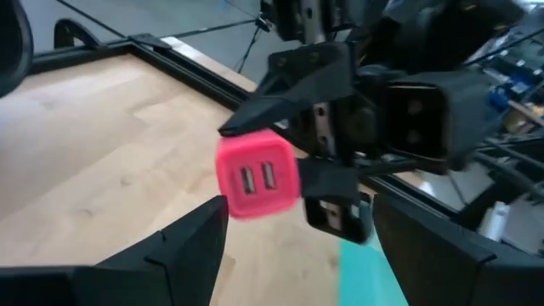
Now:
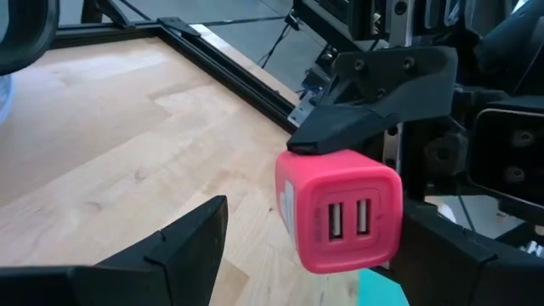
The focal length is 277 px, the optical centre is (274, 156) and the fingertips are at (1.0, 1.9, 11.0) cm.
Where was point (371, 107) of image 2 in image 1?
[284, 96]
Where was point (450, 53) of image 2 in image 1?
[341, 47]
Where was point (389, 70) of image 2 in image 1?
[305, 64]
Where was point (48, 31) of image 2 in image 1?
[25, 59]
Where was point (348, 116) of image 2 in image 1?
[265, 104]
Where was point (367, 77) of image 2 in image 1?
[292, 71]
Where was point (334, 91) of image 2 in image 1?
[265, 85]
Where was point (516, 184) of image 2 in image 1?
[417, 145]
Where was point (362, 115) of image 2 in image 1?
[277, 102]
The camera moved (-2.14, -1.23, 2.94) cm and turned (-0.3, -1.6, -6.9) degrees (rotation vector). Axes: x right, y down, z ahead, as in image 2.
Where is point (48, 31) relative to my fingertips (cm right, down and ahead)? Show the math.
Same point in image 1: (25, 59)
Lens distortion: small
Without the rotation = (25, 59) rotated by (0.3, 1.6, 6.9) degrees = (51, 32)
Parallax in x = 51 - 48 = 3 px, too small to triangulate
Depth by eye: about 16.2 cm
Right of the camera: about -13.4 cm
Down from the camera: about -7.4 cm
Offset = (right, down, depth) - fingertips = (-13.4, -7.4, 16.2) - (1.0, 1.9, 11.0) = (-14.4, -9.3, 5.2) cm
Would the fingertips close on that exact spot? no
